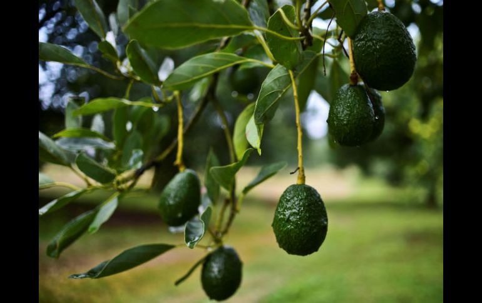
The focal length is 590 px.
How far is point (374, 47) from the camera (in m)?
0.691
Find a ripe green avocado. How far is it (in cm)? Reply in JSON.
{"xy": [384, 51], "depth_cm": 68.9}
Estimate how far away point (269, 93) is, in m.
0.735
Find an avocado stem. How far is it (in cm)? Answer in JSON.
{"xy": [299, 132], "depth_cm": 71.8}
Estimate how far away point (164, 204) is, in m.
0.934
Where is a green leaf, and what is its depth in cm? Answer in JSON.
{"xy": [125, 260], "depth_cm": 86.6}
